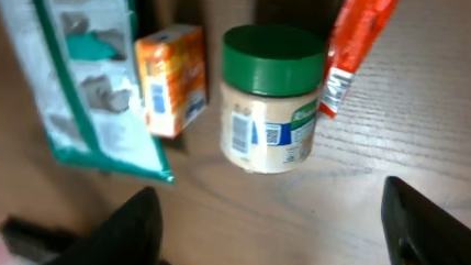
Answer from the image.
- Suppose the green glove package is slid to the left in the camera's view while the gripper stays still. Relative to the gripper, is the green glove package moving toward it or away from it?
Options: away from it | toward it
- away from it
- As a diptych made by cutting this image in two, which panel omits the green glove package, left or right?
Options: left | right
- right
